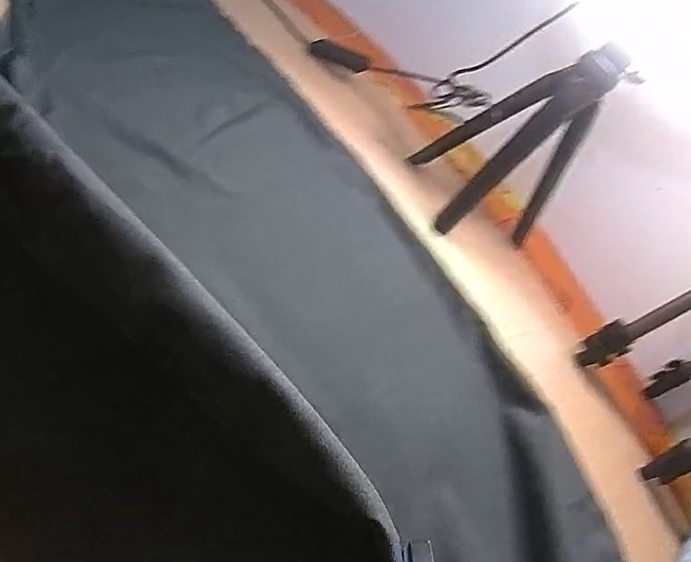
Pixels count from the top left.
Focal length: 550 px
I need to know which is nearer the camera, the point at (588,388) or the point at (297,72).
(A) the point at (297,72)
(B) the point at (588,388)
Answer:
(B) the point at (588,388)
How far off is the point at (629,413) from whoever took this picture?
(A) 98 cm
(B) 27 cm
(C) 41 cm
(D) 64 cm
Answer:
(C) 41 cm
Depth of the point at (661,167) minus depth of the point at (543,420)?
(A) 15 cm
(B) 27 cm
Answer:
(A) 15 cm
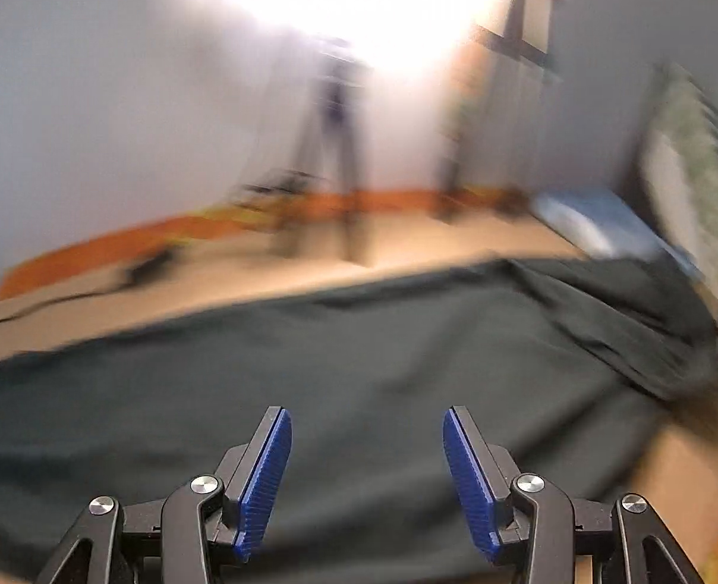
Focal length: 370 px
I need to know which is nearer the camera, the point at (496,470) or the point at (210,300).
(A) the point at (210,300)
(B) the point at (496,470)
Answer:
(B) the point at (496,470)
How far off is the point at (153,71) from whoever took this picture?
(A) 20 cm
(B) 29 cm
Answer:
(B) 29 cm
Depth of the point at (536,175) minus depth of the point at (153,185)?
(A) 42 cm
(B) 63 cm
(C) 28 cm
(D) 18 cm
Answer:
(D) 18 cm
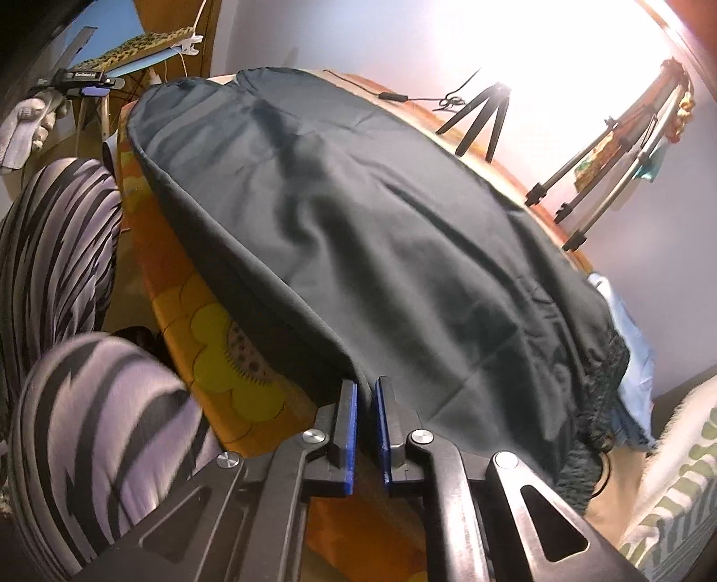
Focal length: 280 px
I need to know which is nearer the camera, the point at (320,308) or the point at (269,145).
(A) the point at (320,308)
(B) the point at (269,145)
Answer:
(A) the point at (320,308)
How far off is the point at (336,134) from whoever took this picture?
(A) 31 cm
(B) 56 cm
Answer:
(A) 31 cm
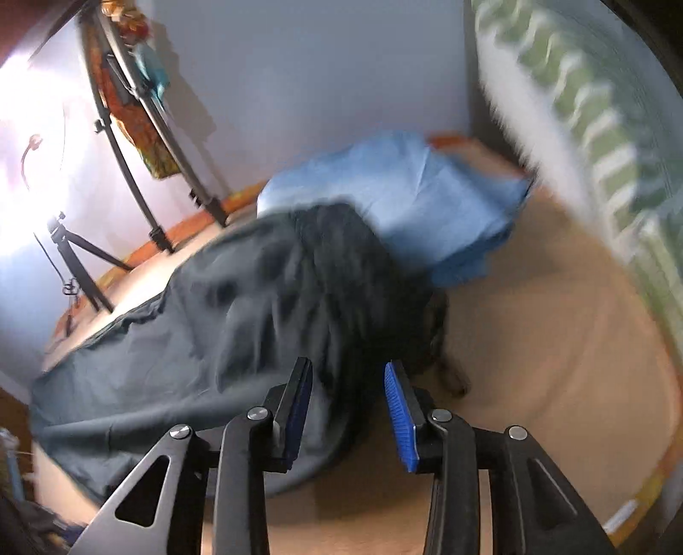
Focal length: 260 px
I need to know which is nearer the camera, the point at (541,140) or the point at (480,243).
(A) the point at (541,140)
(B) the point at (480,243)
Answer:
(B) the point at (480,243)
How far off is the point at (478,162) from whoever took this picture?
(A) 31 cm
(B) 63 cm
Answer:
(A) 31 cm
